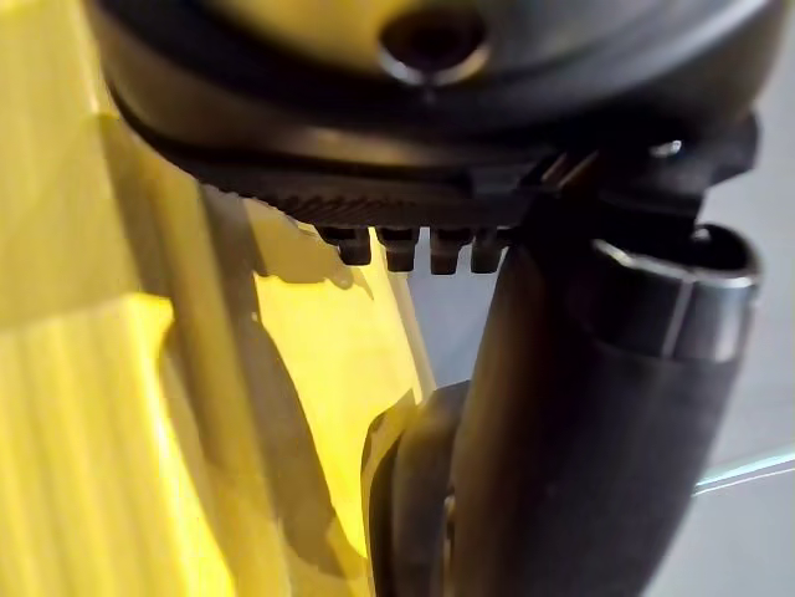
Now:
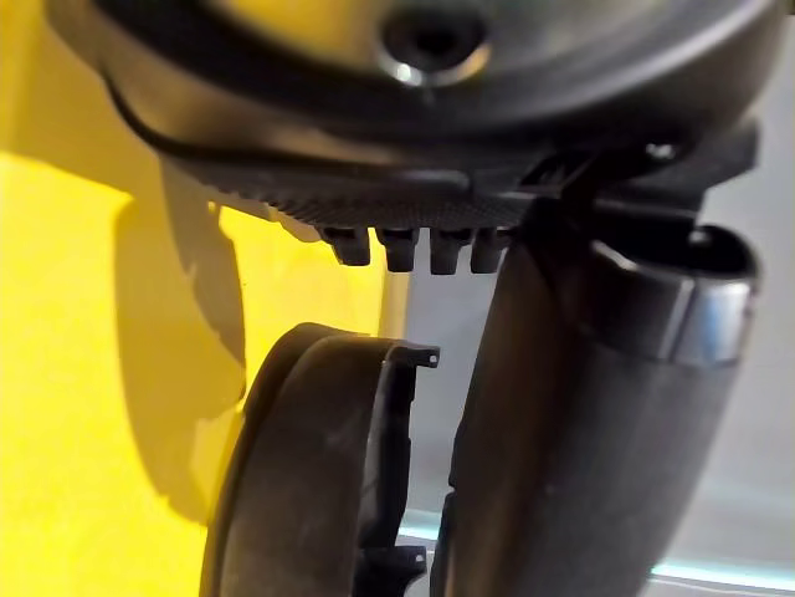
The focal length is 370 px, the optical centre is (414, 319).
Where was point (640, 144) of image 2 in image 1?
on the gripper
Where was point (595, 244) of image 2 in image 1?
on the gripper
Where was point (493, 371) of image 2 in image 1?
on the gripper
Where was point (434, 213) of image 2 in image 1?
on the gripper
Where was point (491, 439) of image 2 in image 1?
on the gripper
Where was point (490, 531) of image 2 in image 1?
on the gripper
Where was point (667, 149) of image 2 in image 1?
on the gripper
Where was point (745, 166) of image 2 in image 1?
on the gripper
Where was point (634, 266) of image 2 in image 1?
on the gripper
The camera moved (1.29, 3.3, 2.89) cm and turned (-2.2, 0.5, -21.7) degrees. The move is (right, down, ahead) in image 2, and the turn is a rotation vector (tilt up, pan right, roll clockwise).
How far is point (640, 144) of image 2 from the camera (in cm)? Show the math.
In image 1: it moves with the camera, so can't triangulate
Depth ≈ 4.9 cm
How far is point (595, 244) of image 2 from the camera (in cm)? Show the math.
In image 1: it moves with the camera, so can't triangulate
Depth ≈ 4.4 cm
